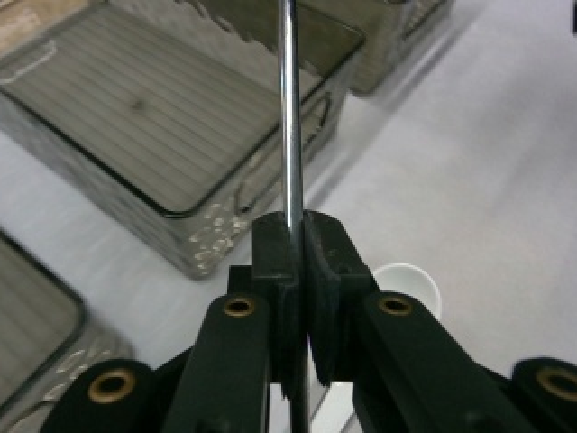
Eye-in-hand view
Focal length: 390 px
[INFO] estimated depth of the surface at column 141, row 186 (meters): 0.246
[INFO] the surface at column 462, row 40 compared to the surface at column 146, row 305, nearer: surface at column 146, row 305
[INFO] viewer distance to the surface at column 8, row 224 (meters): 0.226
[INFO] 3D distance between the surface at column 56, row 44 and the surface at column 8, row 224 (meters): 0.167
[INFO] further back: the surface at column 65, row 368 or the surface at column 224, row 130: surface at column 224, row 130
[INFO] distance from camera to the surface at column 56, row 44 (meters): 0.306
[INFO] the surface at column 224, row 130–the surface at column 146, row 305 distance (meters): 0.131
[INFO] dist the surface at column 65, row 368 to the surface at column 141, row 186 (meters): 0.134
